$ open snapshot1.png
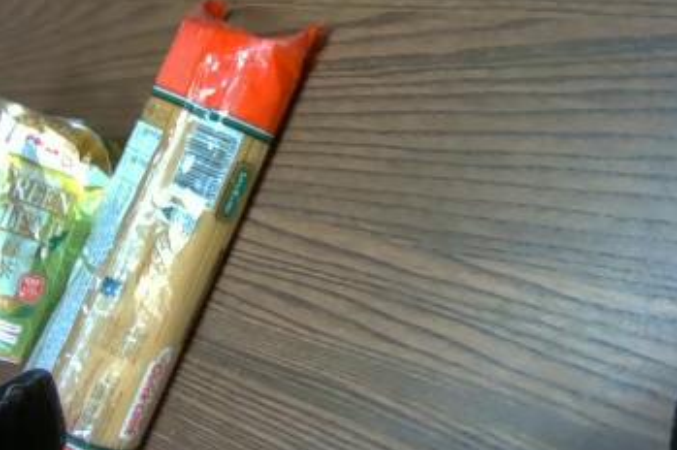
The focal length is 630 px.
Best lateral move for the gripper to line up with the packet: left.
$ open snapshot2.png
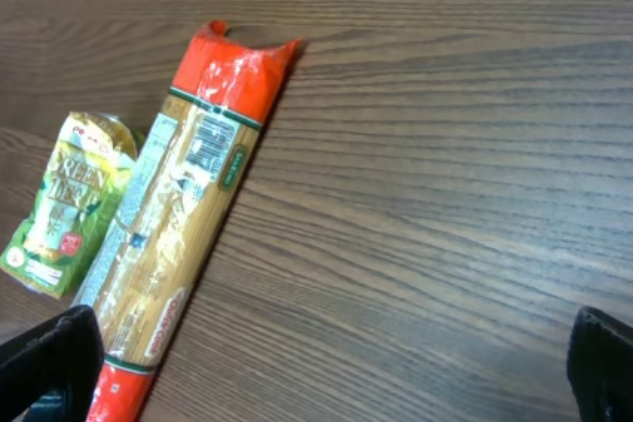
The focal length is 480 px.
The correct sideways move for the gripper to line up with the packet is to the left.
